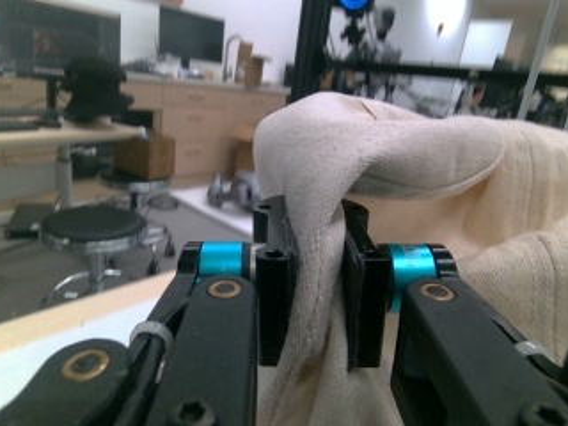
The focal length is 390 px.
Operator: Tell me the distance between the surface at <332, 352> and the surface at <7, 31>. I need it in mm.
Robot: About 1903 millimeters.
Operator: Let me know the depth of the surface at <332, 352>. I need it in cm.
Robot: Estimated at 8.7 centimeters.
